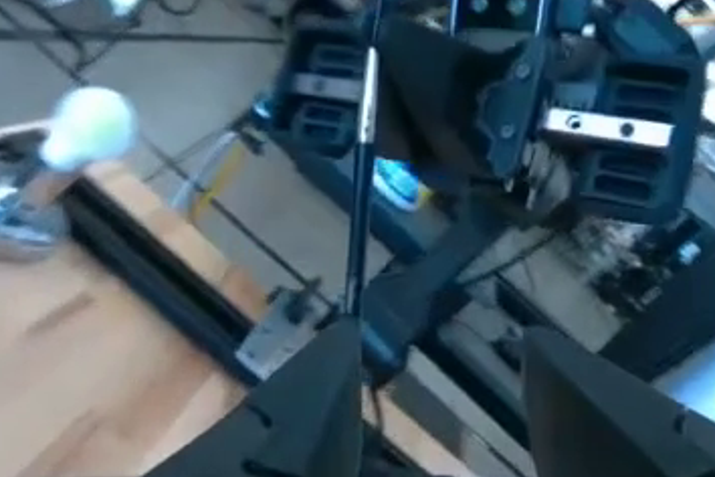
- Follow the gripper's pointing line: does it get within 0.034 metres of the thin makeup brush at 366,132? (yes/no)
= yes
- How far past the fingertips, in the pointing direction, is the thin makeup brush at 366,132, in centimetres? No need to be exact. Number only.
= 15
